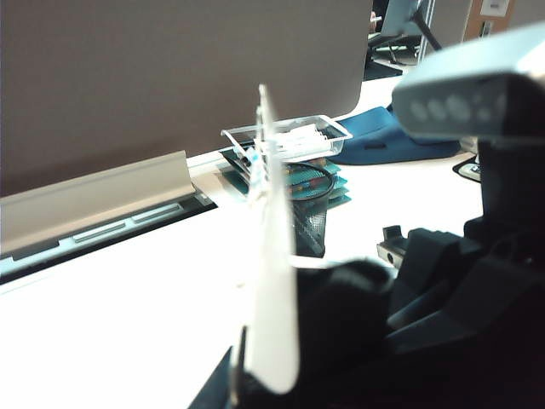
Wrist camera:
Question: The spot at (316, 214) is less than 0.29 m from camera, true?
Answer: Nope.

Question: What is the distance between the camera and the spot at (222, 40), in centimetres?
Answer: ~58.7 cm.

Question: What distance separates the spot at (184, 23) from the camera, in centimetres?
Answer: ~54.2 cm.

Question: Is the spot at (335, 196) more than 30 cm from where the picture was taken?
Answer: Yep.

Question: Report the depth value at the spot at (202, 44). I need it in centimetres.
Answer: ~57.1 cm.

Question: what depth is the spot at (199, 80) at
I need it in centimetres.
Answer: ~59.5 cm.

